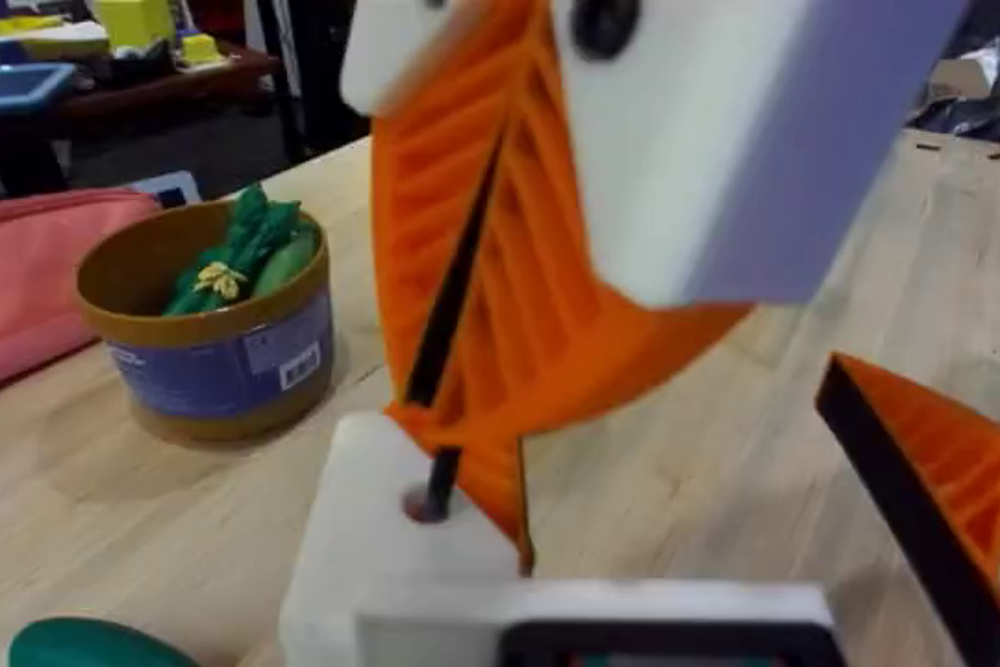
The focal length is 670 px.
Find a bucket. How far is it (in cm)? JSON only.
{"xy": [226, 369], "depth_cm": 36.0}
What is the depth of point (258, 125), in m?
3.418
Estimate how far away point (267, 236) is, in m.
0.376
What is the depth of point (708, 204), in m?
0.078
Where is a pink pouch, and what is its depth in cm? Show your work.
Location: (8, 247)
Edge pixels: (17, 200), (52, 356)
Apparent size = sqrt((52 - 17)^2 + (356 - 200)^2) = 160 px
Physical size ≈ 10.7 cm
Depth = focal length * physical size / apparent size = 670 * 10.7 / 160 = 44.8 cm
